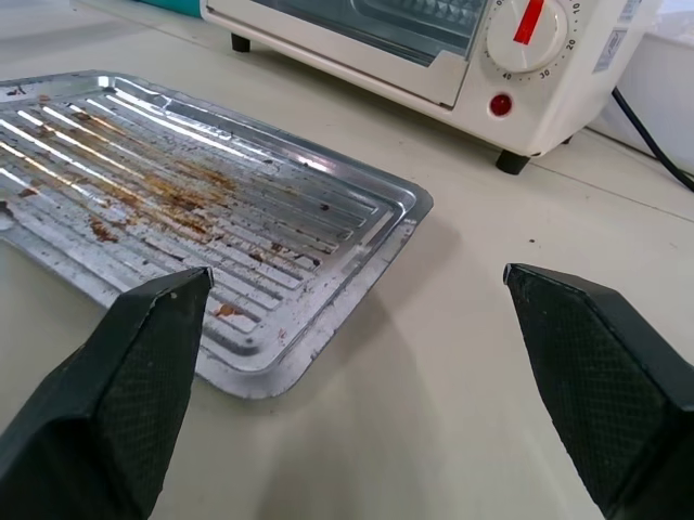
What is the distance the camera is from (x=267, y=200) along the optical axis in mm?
197

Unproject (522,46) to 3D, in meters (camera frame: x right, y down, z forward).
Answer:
(0.100, -0.116, 0.228)

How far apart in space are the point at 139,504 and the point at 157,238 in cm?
11.5

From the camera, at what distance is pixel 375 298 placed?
160 mm

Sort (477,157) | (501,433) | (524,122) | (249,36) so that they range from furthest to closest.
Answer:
(249,36), (477,157), (524,122), (501,433)

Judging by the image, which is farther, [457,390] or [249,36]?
[249,36]

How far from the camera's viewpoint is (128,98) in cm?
26.3

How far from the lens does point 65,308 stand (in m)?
0.129

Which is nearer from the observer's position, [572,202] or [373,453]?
[373,453]

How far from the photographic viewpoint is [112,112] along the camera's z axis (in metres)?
0.245

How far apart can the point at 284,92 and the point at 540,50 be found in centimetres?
19.5

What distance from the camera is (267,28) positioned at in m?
0.340

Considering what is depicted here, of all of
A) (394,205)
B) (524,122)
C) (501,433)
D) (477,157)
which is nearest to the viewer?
(501,433)

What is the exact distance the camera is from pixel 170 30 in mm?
436

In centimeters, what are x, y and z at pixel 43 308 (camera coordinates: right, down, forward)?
(-8.8, 1.5, 12.7)

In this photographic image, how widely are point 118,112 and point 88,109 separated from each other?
0.052 ft

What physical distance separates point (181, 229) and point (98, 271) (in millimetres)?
38

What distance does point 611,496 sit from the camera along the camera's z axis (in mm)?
65

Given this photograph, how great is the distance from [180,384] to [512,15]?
0.813 feet

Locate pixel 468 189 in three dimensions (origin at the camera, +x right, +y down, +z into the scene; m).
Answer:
(0.080, -0.043, 0.261)

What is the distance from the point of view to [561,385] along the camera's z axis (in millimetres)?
77

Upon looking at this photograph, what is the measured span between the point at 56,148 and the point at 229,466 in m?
0.183

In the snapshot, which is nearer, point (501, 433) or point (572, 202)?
point (501, 433)
